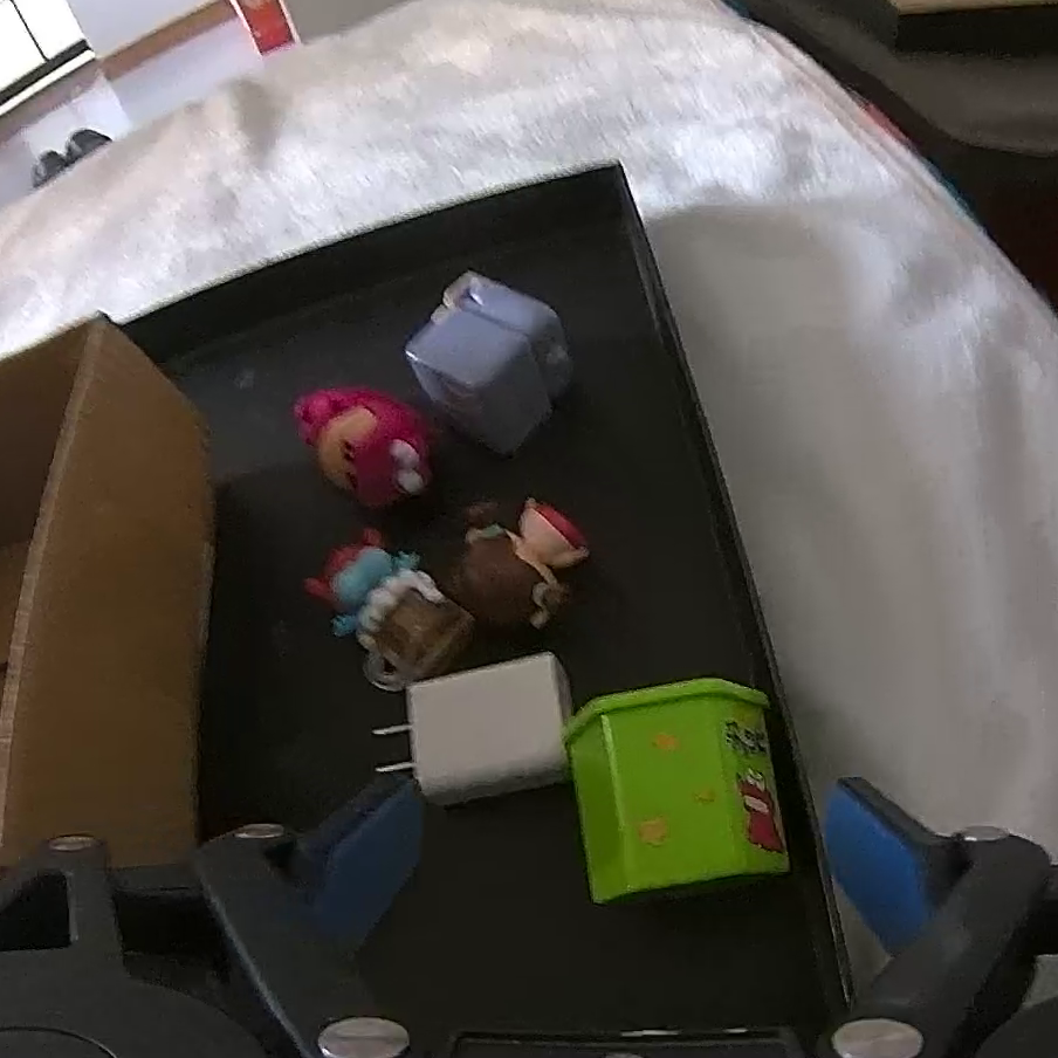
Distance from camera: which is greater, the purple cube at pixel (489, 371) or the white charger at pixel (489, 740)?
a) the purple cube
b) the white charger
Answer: a)
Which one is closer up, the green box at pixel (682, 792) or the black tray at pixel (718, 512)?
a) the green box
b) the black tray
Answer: a)
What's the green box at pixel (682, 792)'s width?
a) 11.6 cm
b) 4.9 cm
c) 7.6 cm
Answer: b)
